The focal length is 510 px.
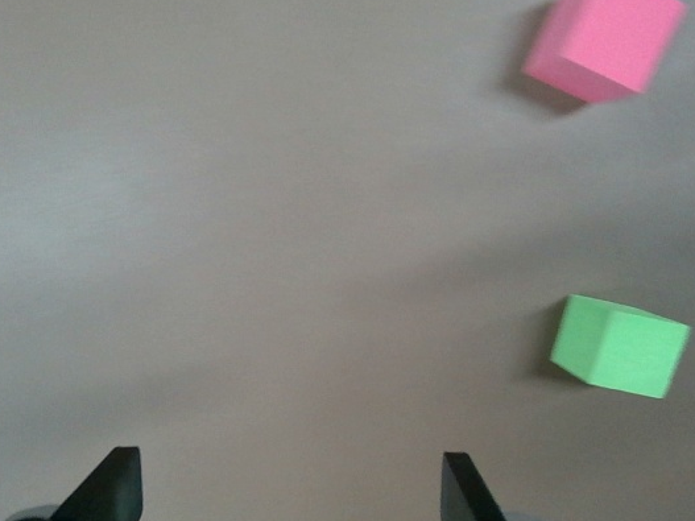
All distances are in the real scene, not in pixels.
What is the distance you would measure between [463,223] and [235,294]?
19.3cm

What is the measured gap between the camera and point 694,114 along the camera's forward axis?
41.6 cm

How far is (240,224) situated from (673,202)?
350 mm

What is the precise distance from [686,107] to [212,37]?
0.369 metres

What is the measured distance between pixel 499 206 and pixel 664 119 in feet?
0.473

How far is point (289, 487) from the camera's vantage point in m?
0.445

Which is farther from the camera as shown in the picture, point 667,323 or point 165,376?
point 165,376

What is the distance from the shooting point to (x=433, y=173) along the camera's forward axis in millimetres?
409

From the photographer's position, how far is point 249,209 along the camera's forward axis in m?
0.403

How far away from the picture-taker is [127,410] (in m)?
0.424

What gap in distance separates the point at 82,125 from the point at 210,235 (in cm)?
12.6

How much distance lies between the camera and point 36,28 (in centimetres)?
37.1

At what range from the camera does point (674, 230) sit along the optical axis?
1.409ft

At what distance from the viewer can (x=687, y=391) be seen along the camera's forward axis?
0.453m

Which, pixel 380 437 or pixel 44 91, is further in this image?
pixel 380 437

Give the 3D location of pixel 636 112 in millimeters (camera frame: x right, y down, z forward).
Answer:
(226, -115, 413)

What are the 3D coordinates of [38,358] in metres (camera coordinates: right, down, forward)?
(-0.259, 0.082, 0.411)

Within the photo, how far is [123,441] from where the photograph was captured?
42.8 cm

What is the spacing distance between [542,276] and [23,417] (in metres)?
0.457

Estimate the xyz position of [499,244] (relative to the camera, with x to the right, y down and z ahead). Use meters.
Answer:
(0.123, -0.012, 0.422)

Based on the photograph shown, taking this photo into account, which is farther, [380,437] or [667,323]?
[380,437]
